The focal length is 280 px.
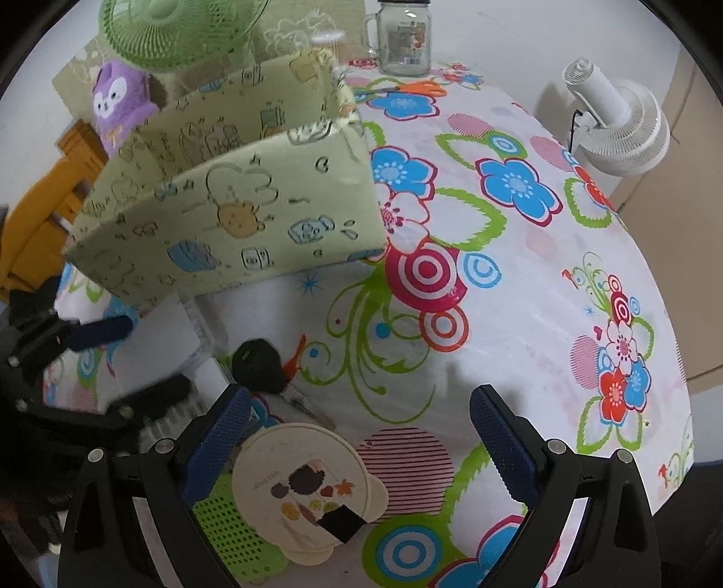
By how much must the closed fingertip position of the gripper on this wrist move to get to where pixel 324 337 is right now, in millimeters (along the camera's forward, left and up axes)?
(34, 22, 20)

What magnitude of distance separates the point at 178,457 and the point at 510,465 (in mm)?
103

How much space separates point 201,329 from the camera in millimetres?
147

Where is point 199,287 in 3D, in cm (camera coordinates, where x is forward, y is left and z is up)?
(16.9, 11.0, 1.5)

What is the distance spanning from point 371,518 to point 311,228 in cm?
15.3

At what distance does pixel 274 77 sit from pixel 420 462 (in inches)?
11.49

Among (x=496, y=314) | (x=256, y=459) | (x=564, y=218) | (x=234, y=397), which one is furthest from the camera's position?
(x=564, y=218)

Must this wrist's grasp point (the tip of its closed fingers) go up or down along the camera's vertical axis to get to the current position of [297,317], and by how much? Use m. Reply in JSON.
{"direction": "up", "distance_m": 0.031}

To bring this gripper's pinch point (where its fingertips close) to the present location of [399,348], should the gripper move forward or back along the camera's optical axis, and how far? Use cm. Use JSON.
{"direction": "forward", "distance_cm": 2.7}

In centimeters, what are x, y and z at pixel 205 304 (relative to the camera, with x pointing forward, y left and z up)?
(18.0, 11.2, 0.4)

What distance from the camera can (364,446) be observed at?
137 mm

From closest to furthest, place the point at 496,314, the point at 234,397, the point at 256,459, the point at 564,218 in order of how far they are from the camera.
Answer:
the point at 234,397
the point at 256,459
the point at 496,314
the point at 564,218

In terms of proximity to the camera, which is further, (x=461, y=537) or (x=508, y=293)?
(x=508, y=293)

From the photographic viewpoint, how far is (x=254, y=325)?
0.170 meters

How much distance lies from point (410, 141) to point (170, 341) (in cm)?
25.9

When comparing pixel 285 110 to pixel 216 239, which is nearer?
pixel 216 239

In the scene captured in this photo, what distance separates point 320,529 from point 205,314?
15.7 cm

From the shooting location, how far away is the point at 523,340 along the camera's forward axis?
0.149m

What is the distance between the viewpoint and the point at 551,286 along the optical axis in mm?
160

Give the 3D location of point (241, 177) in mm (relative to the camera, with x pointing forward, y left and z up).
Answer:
(99, 49, 55)

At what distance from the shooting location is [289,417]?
0.147 meters

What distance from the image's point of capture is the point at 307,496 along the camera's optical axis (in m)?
0.117

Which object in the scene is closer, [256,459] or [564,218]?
[256,459]

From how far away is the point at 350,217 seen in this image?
0.134 meters

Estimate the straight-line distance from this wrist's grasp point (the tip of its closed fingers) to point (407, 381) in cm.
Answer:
3.2

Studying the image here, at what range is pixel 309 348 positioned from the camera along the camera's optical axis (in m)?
0.161

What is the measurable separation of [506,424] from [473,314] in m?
0.089
